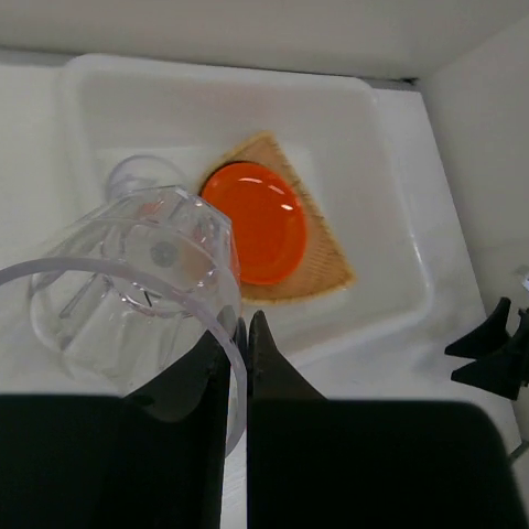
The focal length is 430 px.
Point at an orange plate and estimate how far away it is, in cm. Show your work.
Location: (265, 209)
Edge pixels: (233, 163), (287, 276)
Span in the image = √((287 - 233)² + (276 - 163)²) = 125 px
Real span ≈ 15.4 cm
Distance = focal length · real span / span in the image = 430 · 15.4 / 125 = 53.0 cm
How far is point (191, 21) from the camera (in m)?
0.484
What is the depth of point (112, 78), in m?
0.373
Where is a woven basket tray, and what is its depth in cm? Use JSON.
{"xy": [323, 272], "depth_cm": 55.6}
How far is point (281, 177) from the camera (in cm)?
56.3
